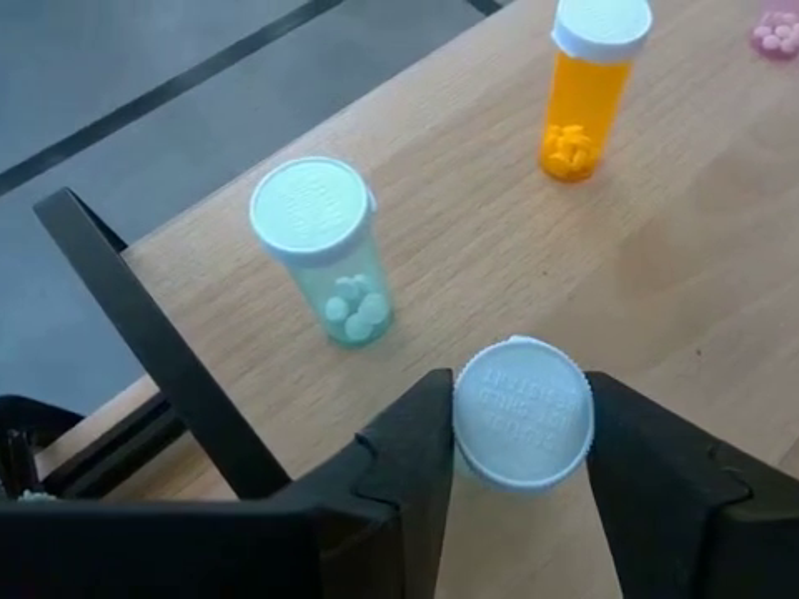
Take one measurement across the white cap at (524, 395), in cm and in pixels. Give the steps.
Physical span: about 2.8 cm
Edge pixels: (524, 336), (524, 490)
Apparent span = 490 - 336 = 154 px
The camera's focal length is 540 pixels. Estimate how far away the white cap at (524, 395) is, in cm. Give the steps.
Depth = focal length * physical span / apparent span = 540 * 2.8 / 154 = 9.8 cm
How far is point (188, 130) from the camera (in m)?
1.489
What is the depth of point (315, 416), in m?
0.161
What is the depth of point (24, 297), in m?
1.268
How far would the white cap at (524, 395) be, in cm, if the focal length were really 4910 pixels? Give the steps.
Depth = focal length * physical span / apparent span = 4910 * 2.8 / 154 = 89.3 cm
